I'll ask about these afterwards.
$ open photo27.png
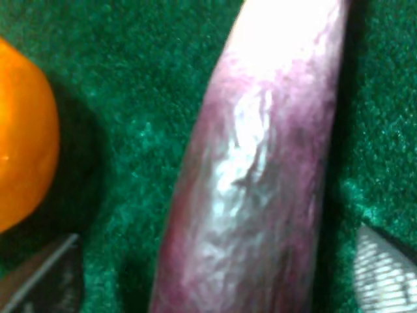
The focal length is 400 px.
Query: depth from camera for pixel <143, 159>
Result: Roughly 14 cm from the viewpoint.
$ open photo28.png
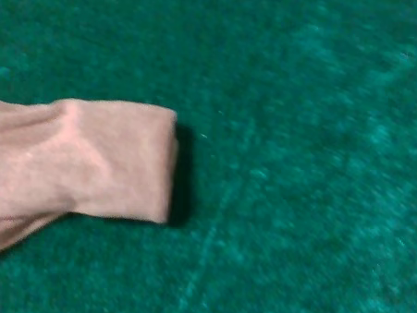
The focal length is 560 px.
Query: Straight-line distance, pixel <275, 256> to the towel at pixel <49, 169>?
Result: Looks like 17 cm.
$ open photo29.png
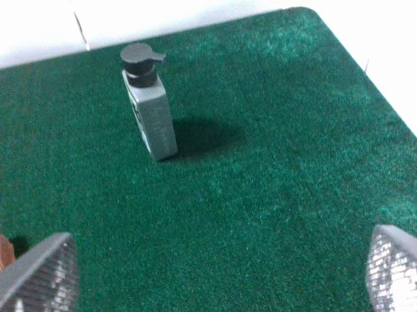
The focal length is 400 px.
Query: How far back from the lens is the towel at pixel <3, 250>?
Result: 40 cm or so.
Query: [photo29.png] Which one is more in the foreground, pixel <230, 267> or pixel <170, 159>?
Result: Pixel <230, 267> is closer to the camera.
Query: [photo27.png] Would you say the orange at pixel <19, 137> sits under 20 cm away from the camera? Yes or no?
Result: yes
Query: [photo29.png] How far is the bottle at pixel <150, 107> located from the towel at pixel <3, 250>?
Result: About 21 cm.
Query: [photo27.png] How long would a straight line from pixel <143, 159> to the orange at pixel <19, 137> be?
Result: I'd say 4 cm.
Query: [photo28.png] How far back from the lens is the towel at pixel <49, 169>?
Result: 38 cm from the camera.
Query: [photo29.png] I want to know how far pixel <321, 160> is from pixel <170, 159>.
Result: Estimated: 18 cm.
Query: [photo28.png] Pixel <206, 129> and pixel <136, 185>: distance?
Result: Looks like 7 cm.
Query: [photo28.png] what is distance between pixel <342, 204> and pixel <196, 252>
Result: approx 11 cm
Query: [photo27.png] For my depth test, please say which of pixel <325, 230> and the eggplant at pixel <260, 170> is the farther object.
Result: I'd go with pixel <325, 230>.
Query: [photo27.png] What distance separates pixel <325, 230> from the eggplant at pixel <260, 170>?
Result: Approximately 5 cm.
